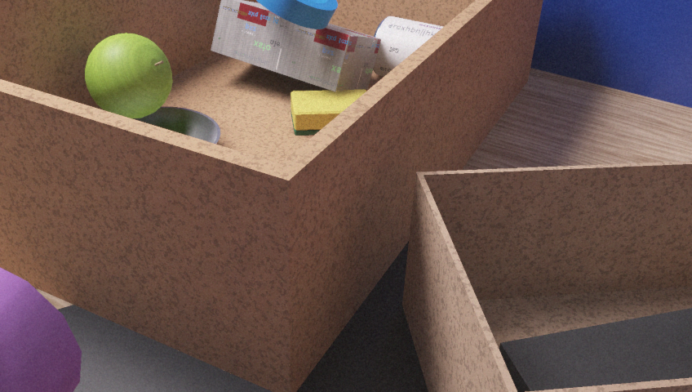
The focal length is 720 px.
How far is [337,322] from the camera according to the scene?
51.6cm

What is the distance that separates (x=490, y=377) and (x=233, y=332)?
0.183 meters

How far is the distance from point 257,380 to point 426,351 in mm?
115

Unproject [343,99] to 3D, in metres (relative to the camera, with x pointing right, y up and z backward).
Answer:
(-0.002, 0.106, -0.790)

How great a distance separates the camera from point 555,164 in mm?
750

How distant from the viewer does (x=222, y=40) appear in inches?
33.02

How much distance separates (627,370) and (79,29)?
0.601 metres

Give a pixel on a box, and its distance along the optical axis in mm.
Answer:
(295,46), 803 mm

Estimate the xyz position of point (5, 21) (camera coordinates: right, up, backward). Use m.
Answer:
(-0.309, 0.158, -0.651)

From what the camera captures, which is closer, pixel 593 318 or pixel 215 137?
pixel 593 318

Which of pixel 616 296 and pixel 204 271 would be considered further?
pixel 616 296

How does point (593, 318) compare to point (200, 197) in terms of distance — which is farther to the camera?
point (593, 318)

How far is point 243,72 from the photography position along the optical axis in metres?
0.910

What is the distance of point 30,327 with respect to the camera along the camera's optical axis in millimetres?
239

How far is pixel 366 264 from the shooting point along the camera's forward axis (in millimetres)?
540

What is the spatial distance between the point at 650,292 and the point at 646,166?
0.399 feet

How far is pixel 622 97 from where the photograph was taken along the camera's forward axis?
89.7 cm

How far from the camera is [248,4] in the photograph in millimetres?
823
